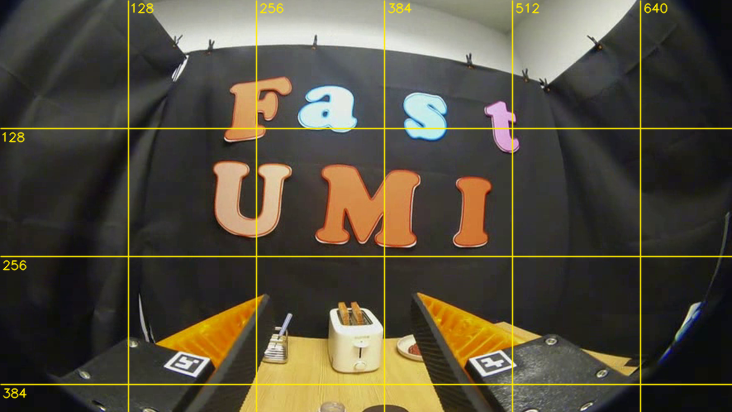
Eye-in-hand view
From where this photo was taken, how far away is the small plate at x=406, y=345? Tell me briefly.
It's 0.717 m away.
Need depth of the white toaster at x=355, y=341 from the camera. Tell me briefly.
Looks like 0.562 m.
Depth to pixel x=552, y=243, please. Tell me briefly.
Approximately 1.043 m.
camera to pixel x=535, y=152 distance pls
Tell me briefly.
That's 1.145 m.
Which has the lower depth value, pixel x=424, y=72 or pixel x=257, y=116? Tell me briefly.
Pixel x=257, y=116 is closer.
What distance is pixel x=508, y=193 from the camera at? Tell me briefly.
1.051 m from the camera.
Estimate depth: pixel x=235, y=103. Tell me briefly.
Around 0.940 m.
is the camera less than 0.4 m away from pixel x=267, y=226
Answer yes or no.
no
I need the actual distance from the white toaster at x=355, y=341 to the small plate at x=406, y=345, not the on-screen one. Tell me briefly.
Around 0.246 m, point to point.
